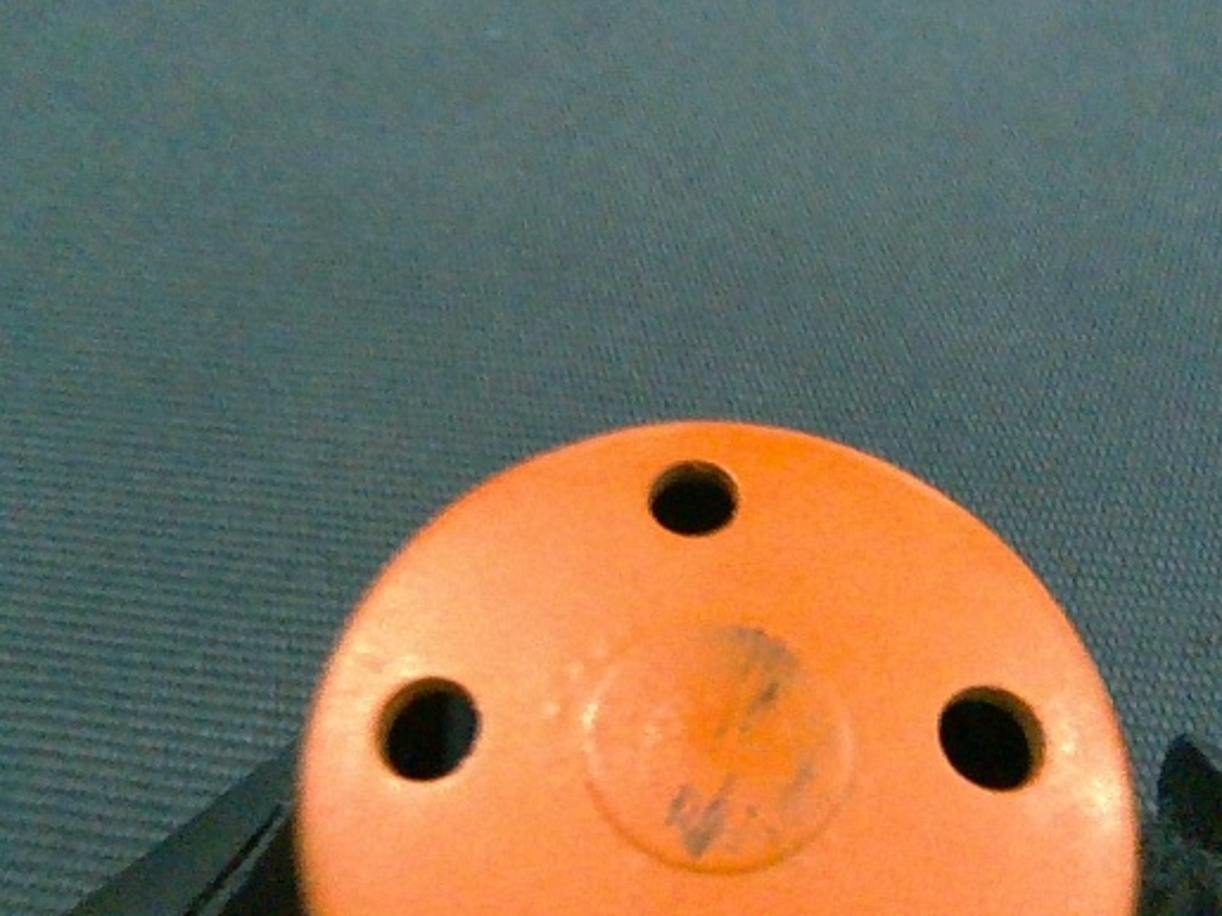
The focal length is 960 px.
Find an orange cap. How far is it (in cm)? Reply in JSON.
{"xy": [722, 751], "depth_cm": 6.4}
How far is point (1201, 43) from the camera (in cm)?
24.5
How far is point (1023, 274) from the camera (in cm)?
19.1
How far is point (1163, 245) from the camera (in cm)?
19.7
